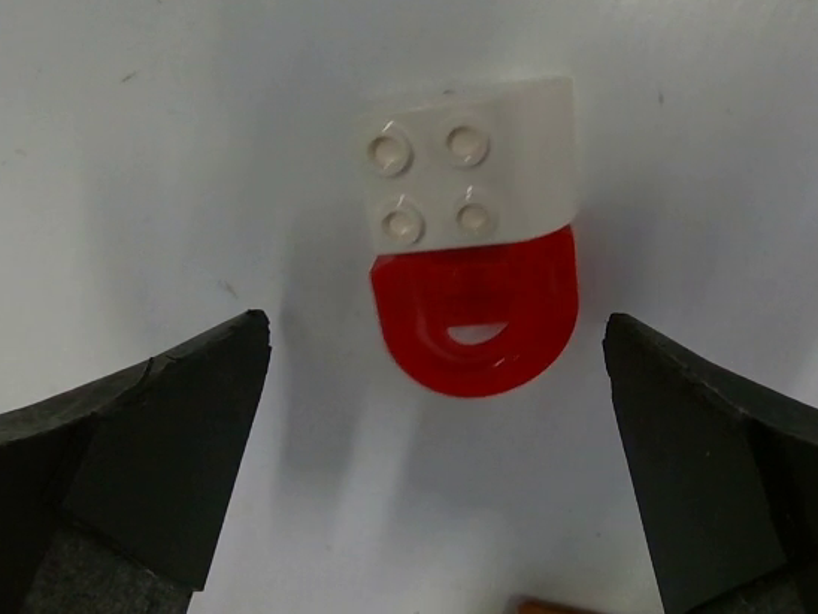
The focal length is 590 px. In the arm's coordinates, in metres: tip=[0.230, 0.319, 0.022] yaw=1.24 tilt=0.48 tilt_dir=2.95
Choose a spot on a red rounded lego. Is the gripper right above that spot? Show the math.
Red rounded lego: at (476, 314)
Where the gripper would land: (434, 325)
Error right in the picture ~ 0.011 m
Error up in the picture ~ 0.007 m
Picture right, in the arm's axes = (cos(yaw), sin(yaw)) = (cos(1.24), sin(1.24)) = (0.325, 0.946)
Picture up, in the arm's axes = (-sin(yaw), cos(yaw)) = (-0.946, 0.325)
Move = error right * picture right + error up * picture up = 0.011 * (0.325, 0.946) + 0.007 * (-0.946, 0.325) = (-0.003, 0.013) m
Goal = tip + move = (0.230, 0.319) + (-0.003, 0.013) = (0.227, 0.332) m
Length of the move = sqrt((-0.003)**2 + 0.013**2) = 0.013 m
Lined up (within 0.02 m)? 0.013 < 0.02, so yes
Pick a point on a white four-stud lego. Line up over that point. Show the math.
White four-stud lego: at (464, 166)
Where the gripper would land: (434, 325)
Error right in the picture ~ 0.008 m
Error up in the picture ~ 0.044 m
Picture right, in the arm's axes = (cos(yaw), sin(yaw)) = (cos(1.24), sin(1.24)) = (0.325, 0.946)
Picture up, in the arm's axes = (-sin(yaw), cos(yaw)) = (-0.946, 0.325)
Move = error right * picture right + error up * picture up = 0.008 * (0.325, 0.946) + 0.044 * (-0.946, 0.325) = (-0.039, 0.022) m
Goal = tip + move = (0.230, 0.319) + (-0.039, 0.022) = (0.191, 0.341) m
Length of the move = sqrt((-0.039)**2 + 0.022**2) = 0.045 m
Lined up before moving (within 0.02 m)? 0.045 >= 0.02, so no
